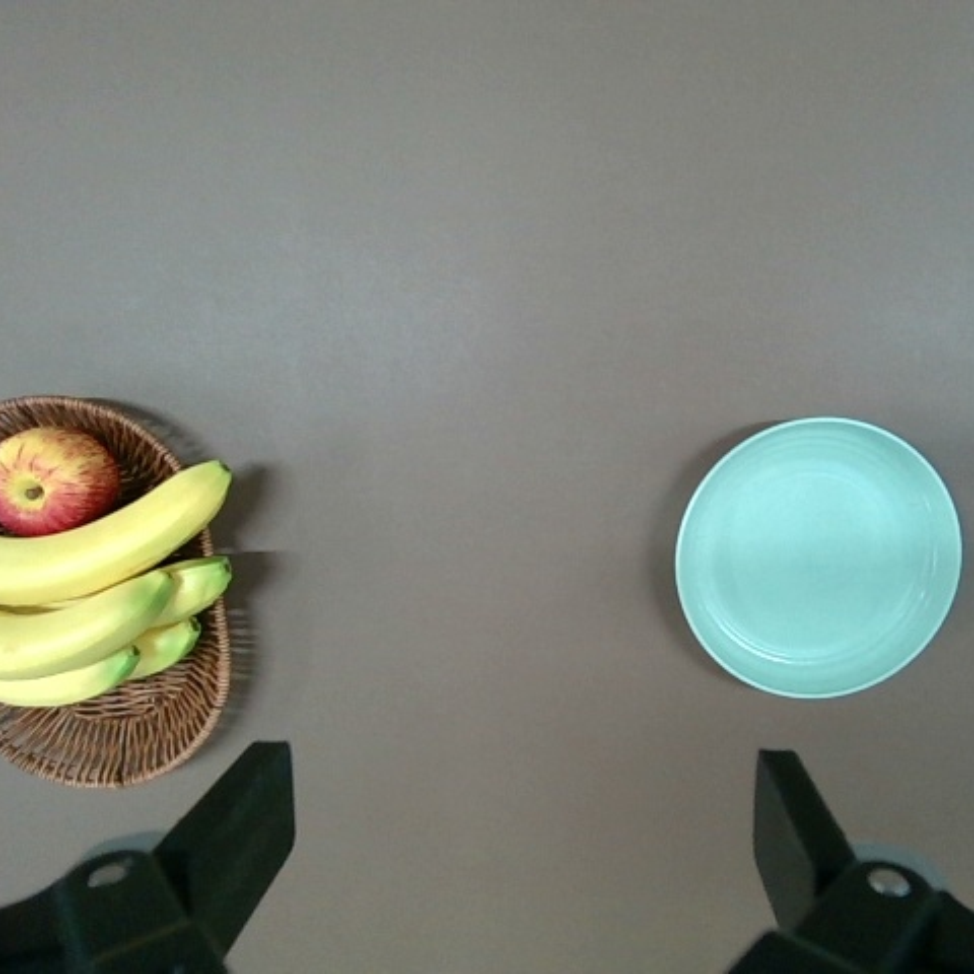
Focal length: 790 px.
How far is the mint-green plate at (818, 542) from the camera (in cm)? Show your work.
Physical size ≈ 19.6 cm
Edge pixels: (676, 558), (960, 558)
Size in pixels = 960 - 676 = 284 px
Depth = focal length × physical size / size in pixels = 790 × 19.6 / 284 = 54.5 cm
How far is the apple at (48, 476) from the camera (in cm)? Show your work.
Physical size ≈ 6.6 cm
Edge pixels: (48, 427), (48, 532)
Size in pixels = 532 - 427 = 105 px
Depth = focal length × physical size / size in pixels = 790 × 6.6 / 105 = 49.7 cm
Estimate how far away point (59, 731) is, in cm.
56.4
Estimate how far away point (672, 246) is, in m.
0.535
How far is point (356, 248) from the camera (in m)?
0.533
